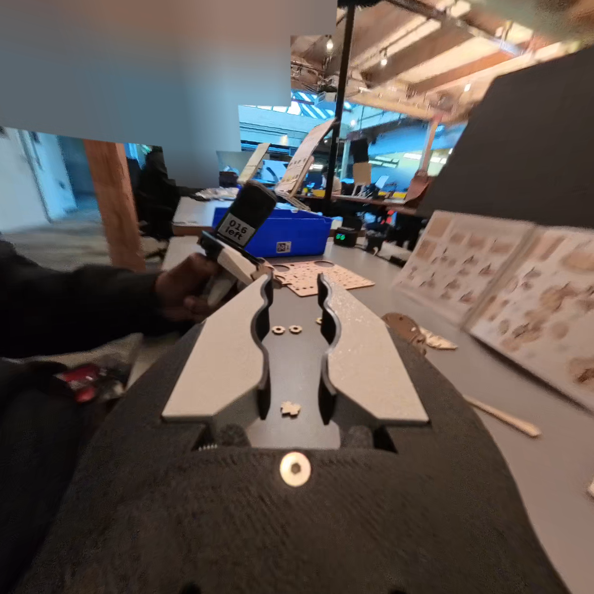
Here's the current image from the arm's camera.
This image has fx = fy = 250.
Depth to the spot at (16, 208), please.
352.0 centimetres
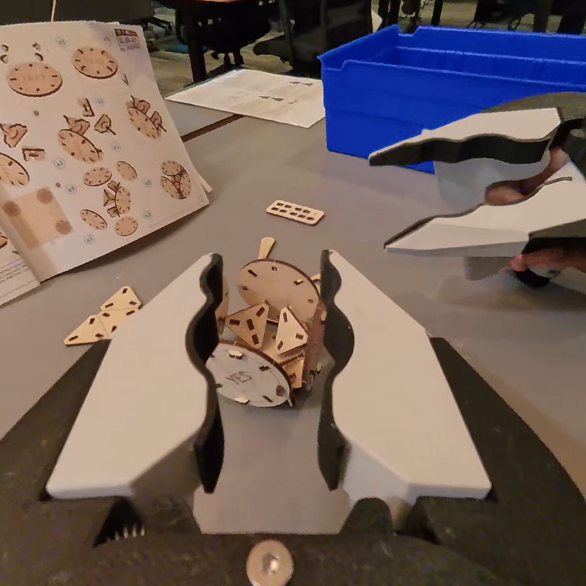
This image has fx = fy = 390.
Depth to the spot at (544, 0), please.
121.8 centimetres
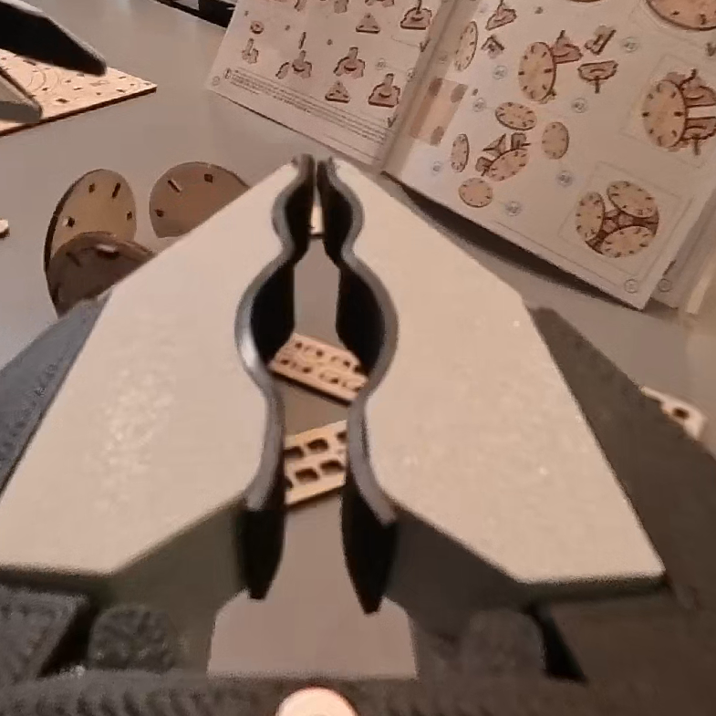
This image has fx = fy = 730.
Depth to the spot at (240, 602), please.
21.0 centimetres
